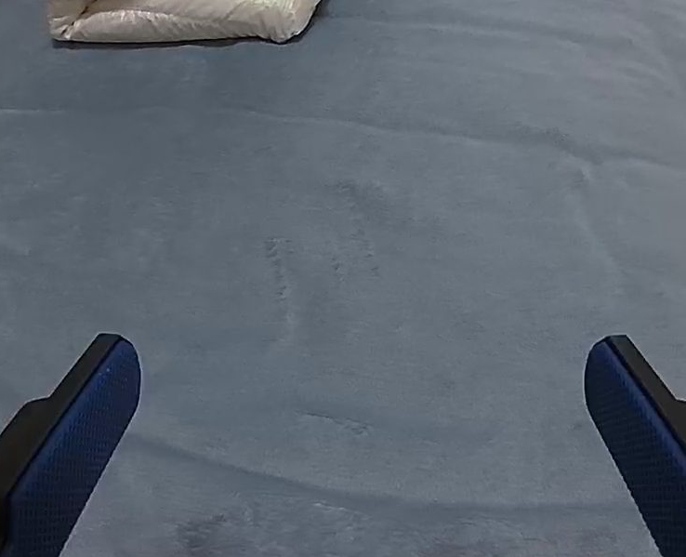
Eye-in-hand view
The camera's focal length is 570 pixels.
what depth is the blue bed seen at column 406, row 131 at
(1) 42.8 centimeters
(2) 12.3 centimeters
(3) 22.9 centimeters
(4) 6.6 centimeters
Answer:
1
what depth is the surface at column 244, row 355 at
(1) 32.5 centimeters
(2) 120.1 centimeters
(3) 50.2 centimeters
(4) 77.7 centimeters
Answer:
1
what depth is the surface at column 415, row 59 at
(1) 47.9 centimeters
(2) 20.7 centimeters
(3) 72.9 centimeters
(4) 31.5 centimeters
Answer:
1
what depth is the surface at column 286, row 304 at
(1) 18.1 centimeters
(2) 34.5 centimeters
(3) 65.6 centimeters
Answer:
2
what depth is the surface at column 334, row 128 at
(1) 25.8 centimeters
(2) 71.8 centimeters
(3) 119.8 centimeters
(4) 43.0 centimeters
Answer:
4
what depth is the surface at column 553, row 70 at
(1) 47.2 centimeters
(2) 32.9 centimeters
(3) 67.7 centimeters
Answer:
1
